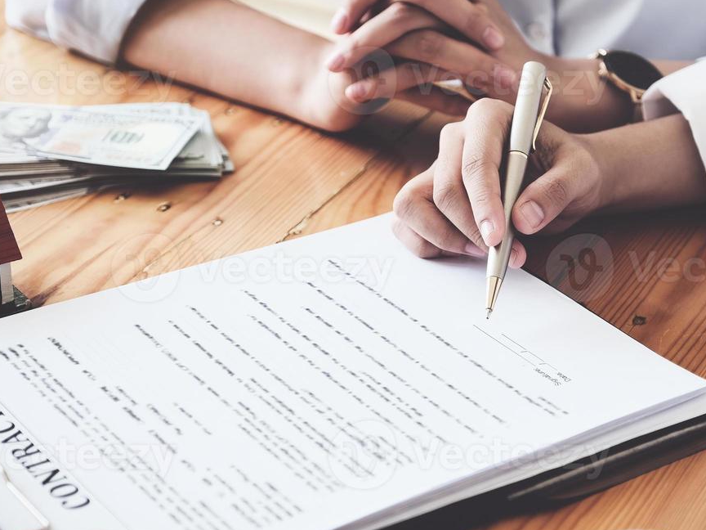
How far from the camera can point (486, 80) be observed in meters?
0.94

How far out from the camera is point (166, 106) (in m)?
0.97

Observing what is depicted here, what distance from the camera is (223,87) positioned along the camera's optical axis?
3.32 ft

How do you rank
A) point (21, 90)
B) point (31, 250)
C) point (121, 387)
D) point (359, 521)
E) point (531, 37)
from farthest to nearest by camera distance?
point (531, 37)
point (21, 90)
point (31, 250)
point (121, 387)
point (359, 521)

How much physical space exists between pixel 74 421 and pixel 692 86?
605 millimetres

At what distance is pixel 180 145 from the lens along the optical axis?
878 millimetres

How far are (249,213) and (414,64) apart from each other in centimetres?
25

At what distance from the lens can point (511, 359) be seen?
24.4 inches

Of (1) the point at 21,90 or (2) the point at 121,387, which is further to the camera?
(1) the point at 21,90

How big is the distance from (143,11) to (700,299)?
2.29ft

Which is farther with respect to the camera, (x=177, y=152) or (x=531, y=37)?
(x=531, y=37)

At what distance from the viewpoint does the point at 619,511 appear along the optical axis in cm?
52

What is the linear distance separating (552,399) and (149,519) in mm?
248

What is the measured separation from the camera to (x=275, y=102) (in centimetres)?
98

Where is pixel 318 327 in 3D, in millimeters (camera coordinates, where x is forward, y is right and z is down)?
(651, -23, 43)

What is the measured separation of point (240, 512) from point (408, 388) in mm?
140

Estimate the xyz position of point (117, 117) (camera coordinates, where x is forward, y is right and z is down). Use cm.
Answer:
(93, -22, -14)

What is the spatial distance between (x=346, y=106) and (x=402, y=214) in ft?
0.74

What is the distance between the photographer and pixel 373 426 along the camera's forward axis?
22.0 inches

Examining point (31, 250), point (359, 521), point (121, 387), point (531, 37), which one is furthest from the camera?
point (531, 37)

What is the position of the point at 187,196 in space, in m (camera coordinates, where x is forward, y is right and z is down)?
(0.85, -0.14, -0.06)

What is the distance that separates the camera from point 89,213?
0.82 m
